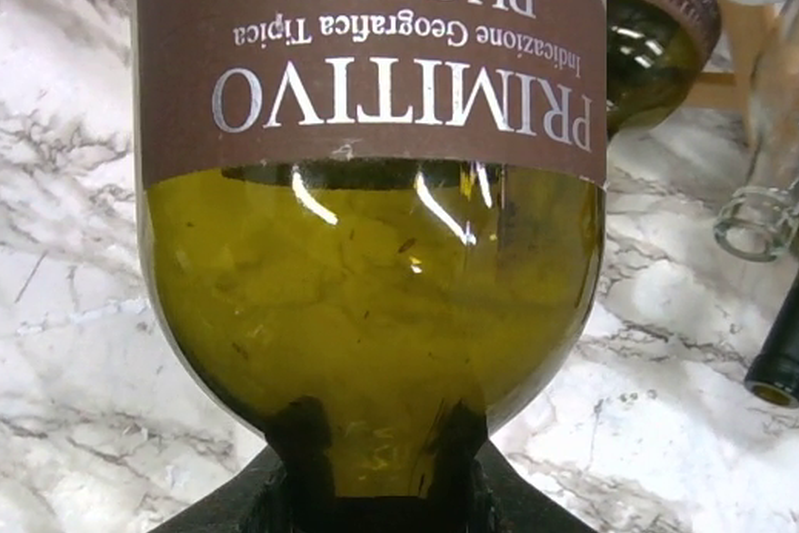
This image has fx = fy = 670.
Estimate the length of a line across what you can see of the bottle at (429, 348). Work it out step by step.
Physical size ≈ 6.5 cm
Edge pixels: (176, 348), (570, 348)
Apparent size = 570 - 176 = 394 px
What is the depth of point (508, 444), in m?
0.391
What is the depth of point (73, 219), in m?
0.366
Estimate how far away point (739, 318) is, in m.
0.423
